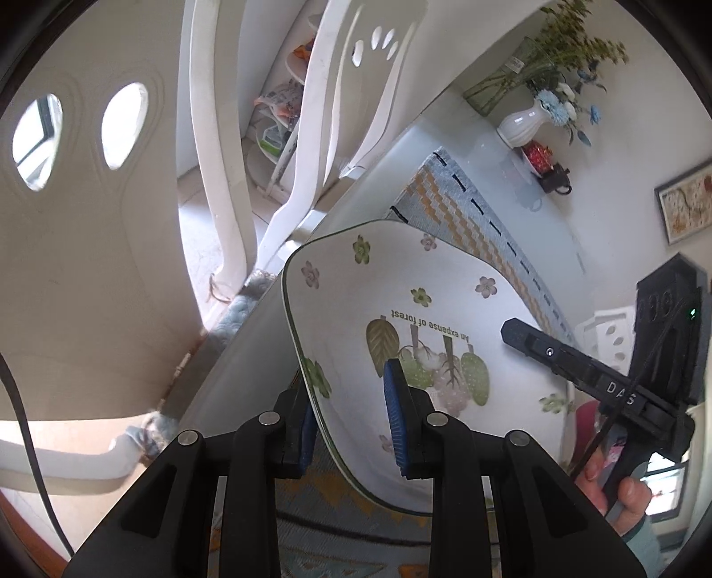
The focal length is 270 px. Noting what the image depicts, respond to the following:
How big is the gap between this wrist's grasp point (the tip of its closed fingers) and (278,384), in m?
0.04

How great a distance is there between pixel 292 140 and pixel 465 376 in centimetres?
84.2

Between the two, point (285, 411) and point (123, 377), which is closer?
point (285, 411)

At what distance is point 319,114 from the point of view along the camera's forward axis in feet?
0.98

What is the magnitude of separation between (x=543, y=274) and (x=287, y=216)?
18.29 inches

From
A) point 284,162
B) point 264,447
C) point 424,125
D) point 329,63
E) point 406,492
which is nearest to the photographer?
point 264,447

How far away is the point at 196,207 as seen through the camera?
860mm

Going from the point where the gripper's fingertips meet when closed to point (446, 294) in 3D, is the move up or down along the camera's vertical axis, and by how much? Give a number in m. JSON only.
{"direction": "up", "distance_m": 0.037}

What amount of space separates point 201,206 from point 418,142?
885 millimetres

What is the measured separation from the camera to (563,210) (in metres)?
0.72

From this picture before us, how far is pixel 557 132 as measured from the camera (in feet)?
1.73

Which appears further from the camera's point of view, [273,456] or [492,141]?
[492,141]

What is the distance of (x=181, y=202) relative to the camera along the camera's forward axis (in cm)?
83.4

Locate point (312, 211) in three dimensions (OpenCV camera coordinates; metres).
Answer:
(-0.082, -0.169, 0.521)

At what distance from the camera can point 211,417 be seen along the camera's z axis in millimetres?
110

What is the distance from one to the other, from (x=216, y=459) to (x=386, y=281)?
0.14 metres

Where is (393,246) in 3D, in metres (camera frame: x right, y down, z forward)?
(0.027, -0.034, 0.181)

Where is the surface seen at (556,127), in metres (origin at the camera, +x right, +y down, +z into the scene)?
(0.596, -0.499, 0.517)

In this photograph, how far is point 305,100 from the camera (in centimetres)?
28.2

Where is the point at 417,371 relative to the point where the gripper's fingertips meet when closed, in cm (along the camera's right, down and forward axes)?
(3.8, 0.9, 2.4)

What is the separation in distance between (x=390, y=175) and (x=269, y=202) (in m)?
0.89

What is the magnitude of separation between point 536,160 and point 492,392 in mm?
753

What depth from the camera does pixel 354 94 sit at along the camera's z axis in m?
0.36

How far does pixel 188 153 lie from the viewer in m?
0.75

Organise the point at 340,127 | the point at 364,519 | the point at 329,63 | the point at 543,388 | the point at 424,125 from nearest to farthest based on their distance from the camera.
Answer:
the point at 364,519 → the point at 543,388 → the point at 329,63 → the point at 424,125 → the point at 340,127

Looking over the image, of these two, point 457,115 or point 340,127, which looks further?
point 457,115

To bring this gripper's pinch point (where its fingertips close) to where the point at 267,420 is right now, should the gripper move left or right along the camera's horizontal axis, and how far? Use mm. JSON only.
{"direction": "left", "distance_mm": 26}
